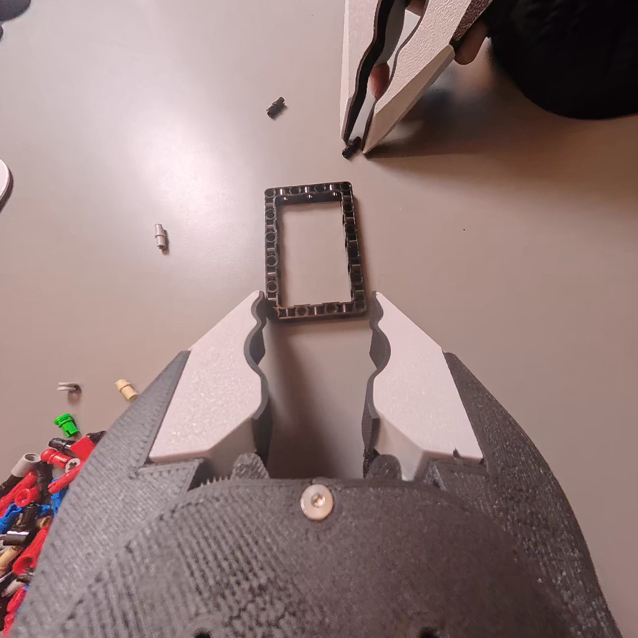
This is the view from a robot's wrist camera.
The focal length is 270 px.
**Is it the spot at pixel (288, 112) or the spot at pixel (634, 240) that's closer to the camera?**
The spot at pixel (634, 240).

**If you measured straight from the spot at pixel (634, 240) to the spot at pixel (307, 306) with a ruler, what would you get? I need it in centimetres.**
19.9 cm.

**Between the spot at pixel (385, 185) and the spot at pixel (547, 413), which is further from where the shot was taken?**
The spot at pixel (385, 185).

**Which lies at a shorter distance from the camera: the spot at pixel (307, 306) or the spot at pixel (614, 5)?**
The spot at pixel (307, 306).

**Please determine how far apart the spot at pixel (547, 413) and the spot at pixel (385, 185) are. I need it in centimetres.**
15.9 cm.

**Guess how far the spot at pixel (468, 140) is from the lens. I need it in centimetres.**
18.5 cm.

